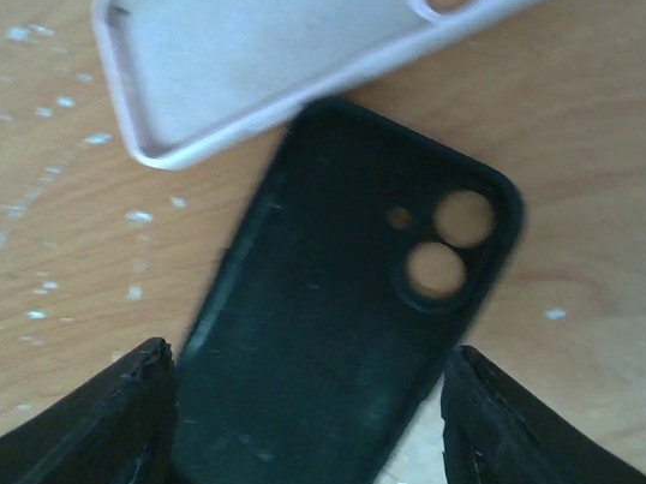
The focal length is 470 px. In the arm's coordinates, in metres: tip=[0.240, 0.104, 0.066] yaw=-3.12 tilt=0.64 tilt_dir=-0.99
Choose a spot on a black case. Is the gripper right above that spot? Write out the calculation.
Black case: at (312, 357)
Going straight down, the gripper lands at: (376, 316)
Error right in the picture: about -0.020 m
Error up in the picture: about -0.015 m
Picture right, in the arm's axes = (cos(yaw), sin(yaw)) = (cos(-3.12), sin(-3.12)) = (-1.000, -0.022)
Picture up, in the arm's axes = (-sin(yaw), cos(yaw)) = (0.022, -1.000)
Move = error right * picture right + error up * picture up = -0.020 * (-1.000, -0.022) + (-0.015) * (0.022, -1.000) = (0.020, 0.015) m
Goal = tip + move = (0.240, 0.104) + (0.020, 0.015) = (0.260, 0.119) m
Length of the move = sqrt(0.020^2 + 0.015^2) = 0.025 m
Lined up (within 0.02 m)? 0.025 >= 0.02, so no
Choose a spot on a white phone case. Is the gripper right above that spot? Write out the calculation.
White phone case: at (249, 17)
Going straight down, the gripper lands at: (376, 316)
Error right in the picture: about -0.042 m
Error up in the picture: about 0.099 m
Picture right, in the arm's axes = (cos(yaw), sin(yaw)) = (cos(-3.12), sin(-3.12)) = (-1.000, -0.022)
Picture up, in the arm's axes = (-sin(yaw), cos(yaw)) = (0.022, -1.000)
Move = error right * picture right + error up * picture up = -0.042 * (-1.000, -0.022) + 0.099 * (0.022, -1.000) = (0.044, -0.098) m
Goal = tip + move = (0.240, 0.104) + (0.044, -0.098) = (0.284, 0.006) m
Length of the move = sqrt(0.044^2 + (-0.098)^2) = 0.107 m
Lined up (within 0.02 m)? 0.107 >= 0.02, so no
